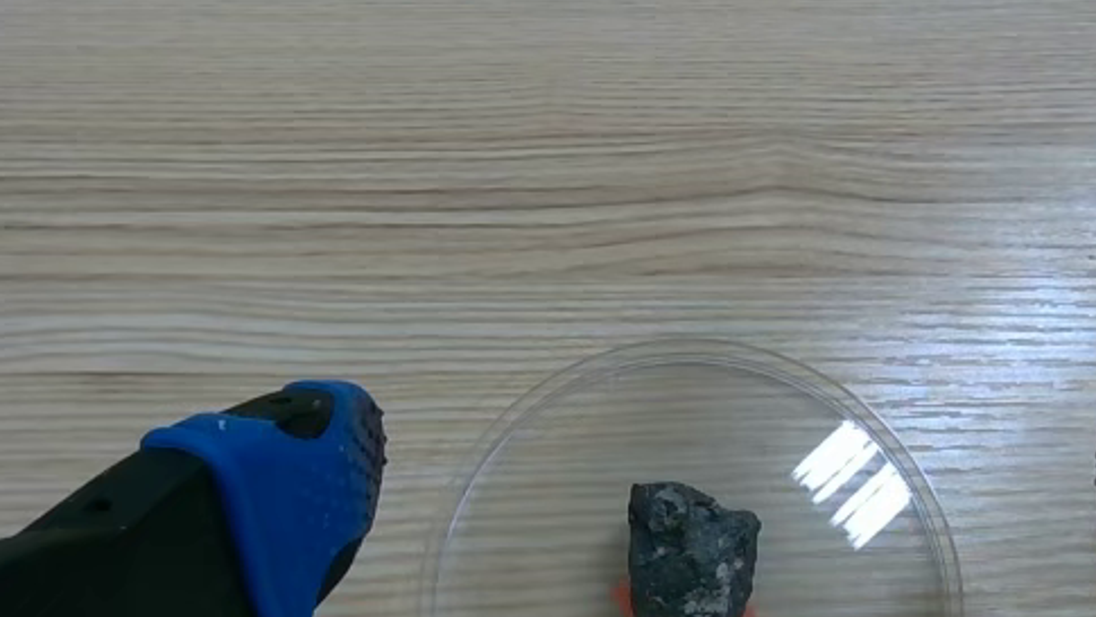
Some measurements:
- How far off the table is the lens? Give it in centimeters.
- ~16.7 cm
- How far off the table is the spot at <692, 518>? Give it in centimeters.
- ~2.2 cm
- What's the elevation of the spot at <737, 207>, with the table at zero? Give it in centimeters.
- ~0.0 cm
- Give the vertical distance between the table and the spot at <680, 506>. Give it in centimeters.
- ~2.2 cm
